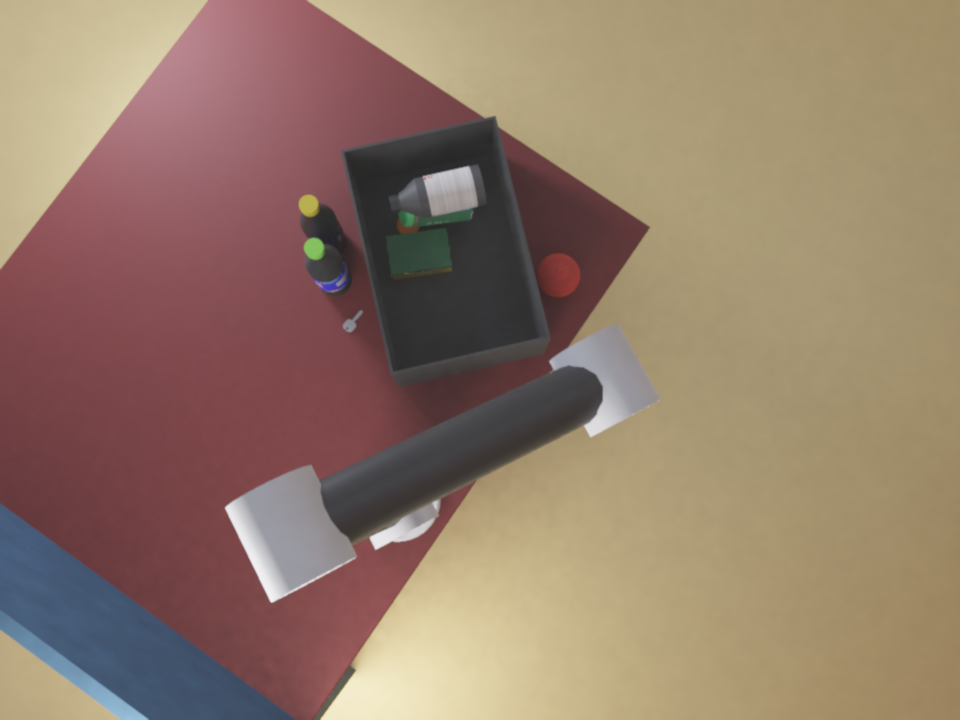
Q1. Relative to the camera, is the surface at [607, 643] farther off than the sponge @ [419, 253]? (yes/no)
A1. yes

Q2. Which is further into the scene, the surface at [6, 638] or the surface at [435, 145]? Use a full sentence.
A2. Of the two, the surface at [6, 638] and the surface at [435, 145], the farther is the surface at [6, 638].

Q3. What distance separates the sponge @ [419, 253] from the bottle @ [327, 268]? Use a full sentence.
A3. The Euclidean distance from the sponge @ [419, 253] to the bottle @ [327, 268] measures 19cm.

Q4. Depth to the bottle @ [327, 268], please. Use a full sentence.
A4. In camera coordinates, the bottle @ [327, 268] has a depth of 163cm.

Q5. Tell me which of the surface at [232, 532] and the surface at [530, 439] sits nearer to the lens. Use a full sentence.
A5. In the depth comparison of the surface at [232, 532] and the surface at [530, 439], the closer one is the surface at [530, 439].

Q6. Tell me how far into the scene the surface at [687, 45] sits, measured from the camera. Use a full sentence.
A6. The distance from the camera to the surface at [687, 45] is 250cm.

